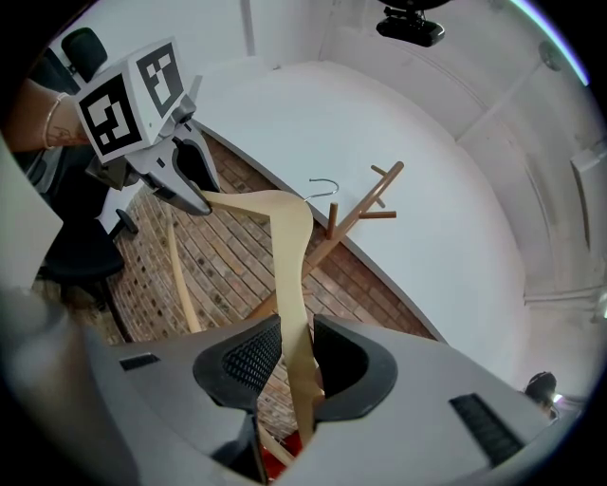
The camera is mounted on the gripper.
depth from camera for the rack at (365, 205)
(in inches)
14.6
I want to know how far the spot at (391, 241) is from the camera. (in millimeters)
542
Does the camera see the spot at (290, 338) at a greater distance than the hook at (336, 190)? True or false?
false
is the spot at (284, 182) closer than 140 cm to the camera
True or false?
true
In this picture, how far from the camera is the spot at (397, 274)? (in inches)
20.3
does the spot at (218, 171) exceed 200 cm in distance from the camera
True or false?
false
